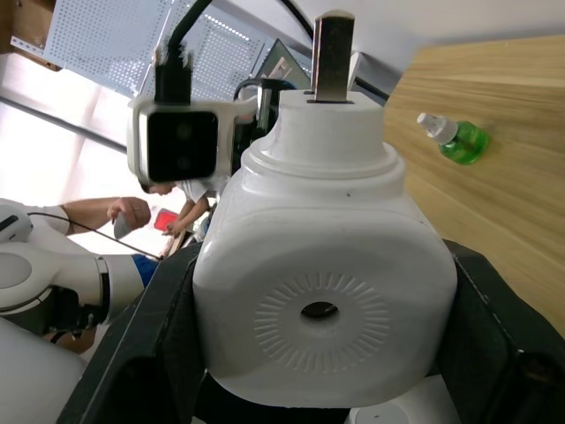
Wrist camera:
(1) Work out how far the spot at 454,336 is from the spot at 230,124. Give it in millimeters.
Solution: 160 mm
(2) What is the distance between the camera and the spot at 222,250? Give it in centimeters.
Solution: 6.7 cm
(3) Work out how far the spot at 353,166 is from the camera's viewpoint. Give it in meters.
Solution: 0.070 m
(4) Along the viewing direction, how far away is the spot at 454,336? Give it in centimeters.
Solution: 7.4 cm
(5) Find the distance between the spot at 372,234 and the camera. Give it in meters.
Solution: 0.065 m
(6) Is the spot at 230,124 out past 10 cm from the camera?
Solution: yes
